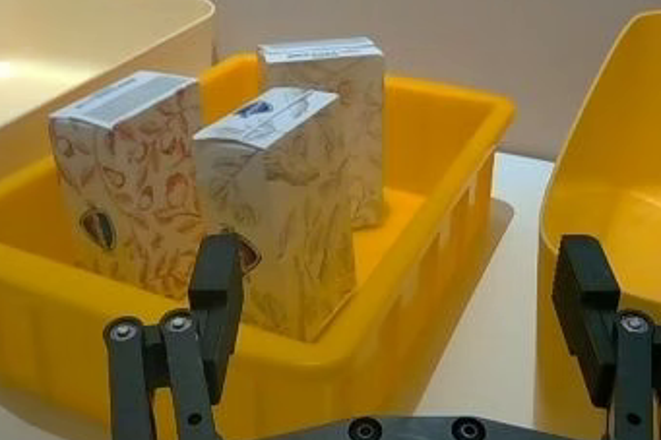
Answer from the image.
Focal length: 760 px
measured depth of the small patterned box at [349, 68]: 15 inches
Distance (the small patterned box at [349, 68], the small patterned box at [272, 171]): 4 inches
